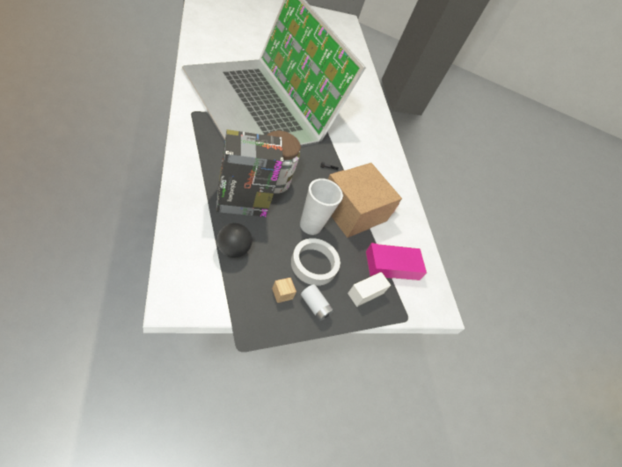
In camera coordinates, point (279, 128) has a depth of 106.8 cm.
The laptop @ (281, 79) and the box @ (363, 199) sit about 48.6 cm from each other.
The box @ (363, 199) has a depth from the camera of 89.3 cm.
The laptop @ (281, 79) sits 116.2 cm from the camera.
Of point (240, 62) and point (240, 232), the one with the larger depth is point (240, 62).
